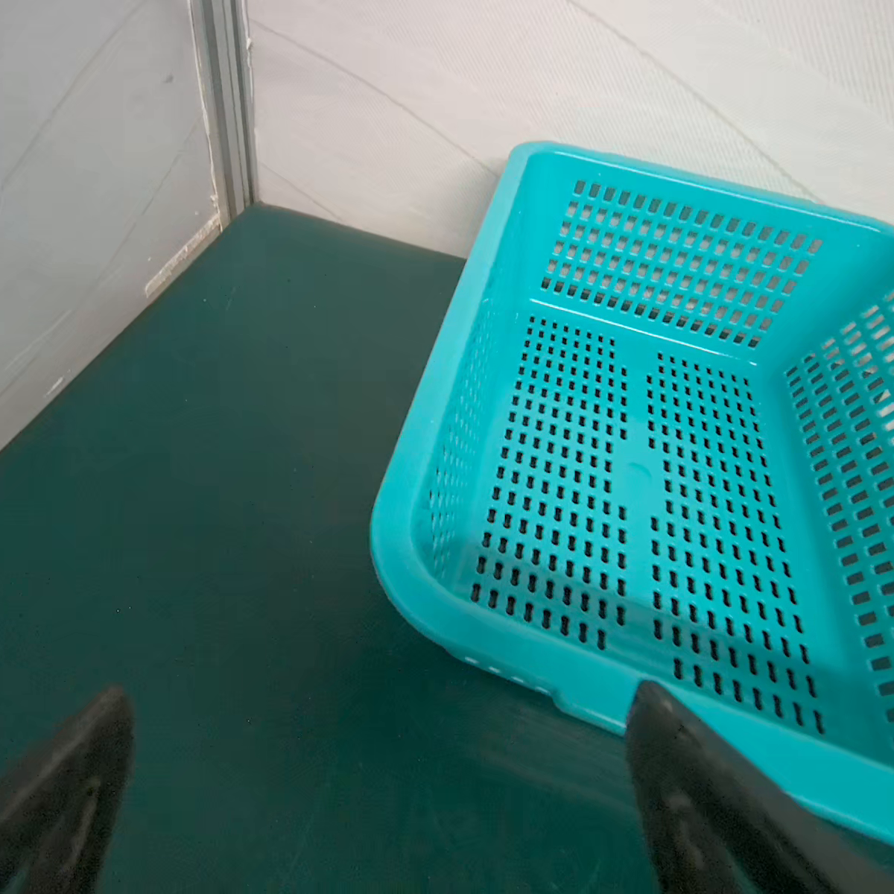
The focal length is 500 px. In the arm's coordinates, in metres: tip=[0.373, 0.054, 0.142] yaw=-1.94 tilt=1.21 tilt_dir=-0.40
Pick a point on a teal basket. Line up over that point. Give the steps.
Teal basket: pixel (731, 482)
Going straight down, the gripper lands at: (342, 824)
Offset right in the picture ~ 0.234 m
Offset up in the picture ~ 0.158 m
Picture right, in the arm's axes = (cos(yaw), sin(yaw)) = (cos(-1.94), sin(-1.94)) = (-0.361, -0.933)
Picture up, in the arm's axes = (-sin(yaw), cos(yaw)) = (0.933, -0.361)
Move = offset right * picture right + offset up * picture up = 0.234 * (-0.361, -0.933) + 0.158 * (0.933, -0.361) = (0.063, -0.275) m
New position = tip + move = (0.373, 0.054) + (0.063, -0.275) = (0.436, -0.221) m
Distance to move = sqrt(0.063**2 + (-0.275)**2) = 0.282 m
Lined up to begin with (within 0.02 m)? 0.282 >= 0.02, so no
